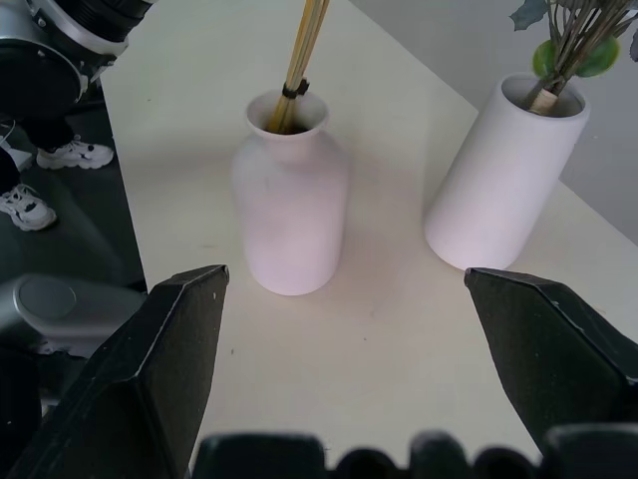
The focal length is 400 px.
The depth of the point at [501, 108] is 23.4 centimeters.
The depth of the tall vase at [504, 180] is 25.3 centimeters.
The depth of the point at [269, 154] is 21.7 centimeters.
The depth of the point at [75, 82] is 27.4 centimeters.
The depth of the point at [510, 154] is 24.1 centimeters.
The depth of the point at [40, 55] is 25.3 centimeters.
